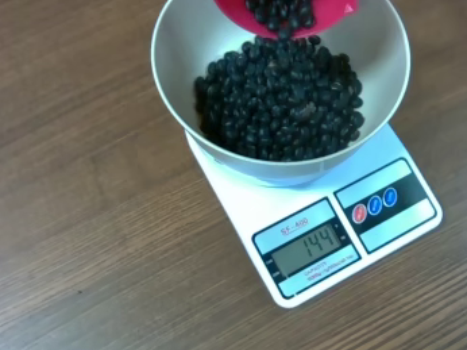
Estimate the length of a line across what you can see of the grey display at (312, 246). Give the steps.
Physical size ~ 5.2 cm
Edge pixels: (277, 266), (336, 233)
Size in pixels = sqrt((336 - 277)**2 + (266 - 233)**2) = 68 px
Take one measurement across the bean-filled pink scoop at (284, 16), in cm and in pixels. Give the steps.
Physical size ~ 6.6 cm
Edge pixels: (227, 16), (343, 16)
Size in pixels = 343 - 227 = 116 px
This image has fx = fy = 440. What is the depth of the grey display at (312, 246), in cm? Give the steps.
Depth = focal length * physical size / size in pixels = 440 * 5.2 / 68 = 33.6 cm
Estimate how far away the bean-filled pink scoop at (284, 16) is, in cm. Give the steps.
Depth = focal length * physical size / size in pixels = 440 * 6.6 / 116 = 25.0 cm
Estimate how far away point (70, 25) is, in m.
0.398
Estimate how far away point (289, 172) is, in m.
0.277
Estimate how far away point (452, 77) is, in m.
0.403
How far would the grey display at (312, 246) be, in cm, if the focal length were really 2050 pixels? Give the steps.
Depth = focal length * physical size / size in pixels = 2050 * 5.2 / 68 = 156.8 cm
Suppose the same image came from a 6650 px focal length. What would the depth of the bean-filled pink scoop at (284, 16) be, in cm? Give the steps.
Depth = focal length * physical size / size in pixels = 6650 * 6.6 / 116 = 378.4 cm
